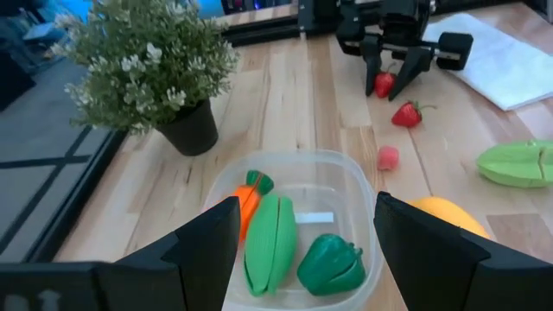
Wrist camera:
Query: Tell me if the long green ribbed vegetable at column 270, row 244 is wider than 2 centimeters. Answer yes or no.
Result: Yes.
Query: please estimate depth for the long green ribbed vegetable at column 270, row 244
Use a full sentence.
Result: Along the camera's viewing axis, the long green ribbed vegetable at column 270, row 244 is 24.7 centimeters out.
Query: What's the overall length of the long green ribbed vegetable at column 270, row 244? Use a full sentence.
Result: The length of the long green ribbed vegetable at column 270, row 244 is about 8.8 centimeters.
